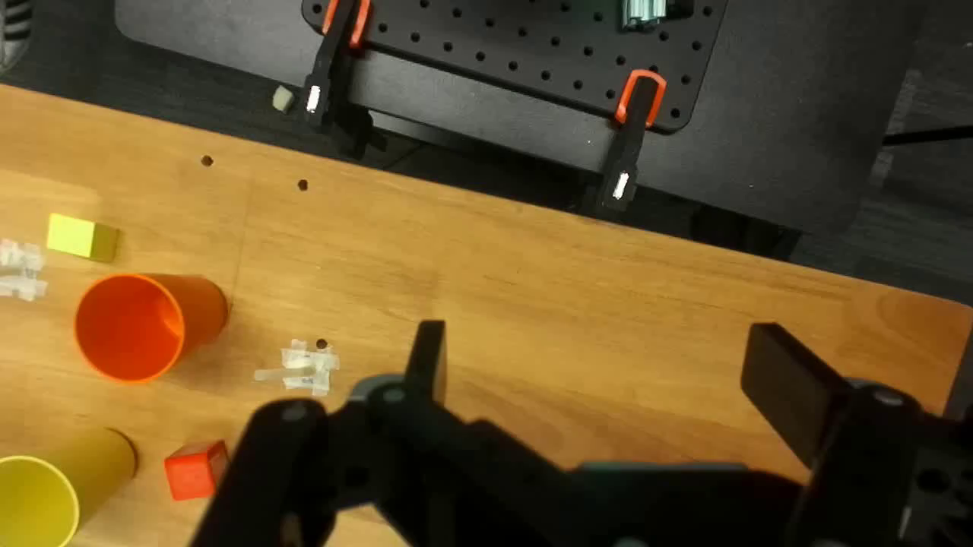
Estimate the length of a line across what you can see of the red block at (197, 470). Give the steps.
Physical size ≈ 4.3 cm
Edge pixels: (194, 443), (200, 497)
Size in the image = sqrt((200 - 194)^2 + (497 - 443)^2) = 54 px
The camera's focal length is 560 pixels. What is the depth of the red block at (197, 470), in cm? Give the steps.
Distance from the camera = focal length * physical size / size in the image = 560 * 4.3 / 54 = 44.6 cm
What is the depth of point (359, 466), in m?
0.113
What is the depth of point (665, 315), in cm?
45.7
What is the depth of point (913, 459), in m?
0.090
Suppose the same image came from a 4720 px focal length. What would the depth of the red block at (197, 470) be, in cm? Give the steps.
Distance from the camera = focal length * physical size / size in the image = 4720 * 4.3 / 54 = 375.9 cm
